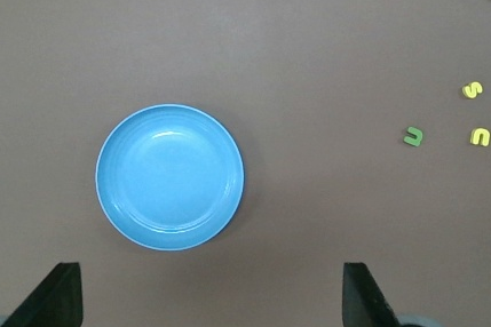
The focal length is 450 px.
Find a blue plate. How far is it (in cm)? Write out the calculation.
Position in the image: (171, 178)
Edges: (95, 177), (244, 177)
Span in the image = 244 − 95 = 149 px
Real span ≈ 19.9 cm
Distance = focal length × real span / span in the image = 450 × 19.9 / 149 = 60.1 cm
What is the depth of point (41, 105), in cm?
60.7
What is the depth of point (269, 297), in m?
0.63
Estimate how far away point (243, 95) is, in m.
0.62
